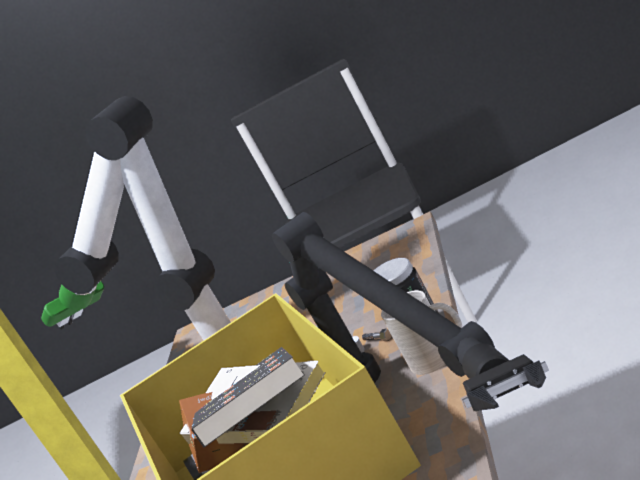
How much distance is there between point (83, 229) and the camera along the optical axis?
182.7 centimetres

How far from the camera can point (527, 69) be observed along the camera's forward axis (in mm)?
3951

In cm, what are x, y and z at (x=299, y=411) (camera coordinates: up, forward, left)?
(-21.8, 128.5, 2.6)

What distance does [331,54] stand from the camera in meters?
3.88

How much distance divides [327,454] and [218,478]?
5.72 inches

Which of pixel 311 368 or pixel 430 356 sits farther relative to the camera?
pixel 430 356

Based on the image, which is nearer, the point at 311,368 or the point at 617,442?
the point at 311,368

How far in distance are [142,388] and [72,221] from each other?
2.55m

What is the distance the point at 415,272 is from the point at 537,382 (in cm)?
50.1

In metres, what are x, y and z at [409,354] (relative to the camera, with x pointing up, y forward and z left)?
(-0.176, 1.553, -0.138)

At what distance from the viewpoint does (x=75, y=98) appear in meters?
3.88

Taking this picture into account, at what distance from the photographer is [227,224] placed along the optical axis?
4.10 meters

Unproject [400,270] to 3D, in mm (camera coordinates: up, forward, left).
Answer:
(-49, 1614, -129)

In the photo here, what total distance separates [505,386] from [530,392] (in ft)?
5.08

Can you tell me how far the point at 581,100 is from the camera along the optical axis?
400.7 cm

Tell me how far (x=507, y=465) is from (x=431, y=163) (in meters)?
1.81

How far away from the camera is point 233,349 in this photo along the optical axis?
1663 mm

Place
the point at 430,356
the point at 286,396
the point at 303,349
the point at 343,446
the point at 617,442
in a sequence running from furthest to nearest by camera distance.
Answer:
the point at 617,442, the point at 303,349, the point at 430,356, the point at 286,396, the point at 343,446

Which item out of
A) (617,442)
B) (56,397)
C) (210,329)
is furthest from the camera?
(56,397)

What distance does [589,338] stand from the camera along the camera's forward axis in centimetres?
276.4

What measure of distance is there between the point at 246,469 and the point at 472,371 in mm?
310

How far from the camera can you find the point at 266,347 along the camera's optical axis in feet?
5.52
